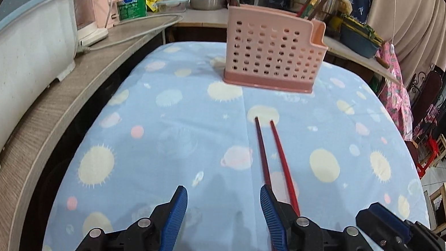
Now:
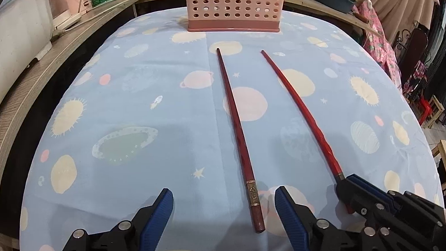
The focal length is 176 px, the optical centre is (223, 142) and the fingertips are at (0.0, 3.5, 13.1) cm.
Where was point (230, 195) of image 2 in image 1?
out of view
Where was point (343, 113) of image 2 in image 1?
[359, 197]
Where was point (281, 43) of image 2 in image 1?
[314, 112]
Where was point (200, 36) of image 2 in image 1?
[237, 93]
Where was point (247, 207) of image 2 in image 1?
out of view
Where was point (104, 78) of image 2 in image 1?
[137, 131]
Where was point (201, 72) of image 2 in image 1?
[241, 148]
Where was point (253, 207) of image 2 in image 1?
out of view
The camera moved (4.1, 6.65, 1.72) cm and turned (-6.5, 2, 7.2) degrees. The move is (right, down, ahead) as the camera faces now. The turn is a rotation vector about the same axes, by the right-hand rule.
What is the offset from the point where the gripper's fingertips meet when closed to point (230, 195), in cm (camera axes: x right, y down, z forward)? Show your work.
Match in image 1: out of view, so can't triangulate
Depth ≈ 12.9 cm
Right of the camera = (x - centre x) × depth / focal length = (230 - 223) × 12.9 / 176 = 0.5 cm
Down from the camera = (y - centre y) × depth / focal length = (195 - 142) × 12.9 / 176 = 3.9 cm
From the fingertips = (right, down, depth) - fingertips = (0.5, 3.9, 12.9) - (0.0, 3.5, 13.1) = (0.5, 0.4, -0.2) cm
Would closing now pinch that exact spot? yes
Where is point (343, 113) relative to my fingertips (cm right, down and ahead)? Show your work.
Match in image 1: (359, 197)
Lens distortion: too large to triangulate
Depth ≈ 17.7 cm
Right of the camera ≈ 14.8 cm
Down from the camera ≈ -3.5 cm
From the fingertips = (right, down, depth) - fingertips = (14.8, -3.5, 17.7) - (0.0, 3.5, 13.1) = (14.8, -7.0, 4.6) cm
Would closing now pinch that exact spot? no
